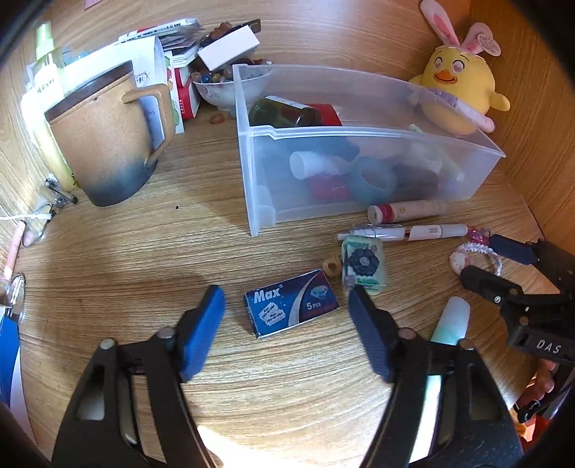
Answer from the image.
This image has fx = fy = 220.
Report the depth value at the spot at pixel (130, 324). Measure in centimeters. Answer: 10.6 cm
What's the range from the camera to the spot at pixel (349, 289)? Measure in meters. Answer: 0.123 m
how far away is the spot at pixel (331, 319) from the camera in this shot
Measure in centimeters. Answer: 11.9 cm
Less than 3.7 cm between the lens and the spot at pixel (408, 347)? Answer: no
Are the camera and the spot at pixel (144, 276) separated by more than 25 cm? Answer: no
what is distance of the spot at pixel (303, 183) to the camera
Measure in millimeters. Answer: 123 mm
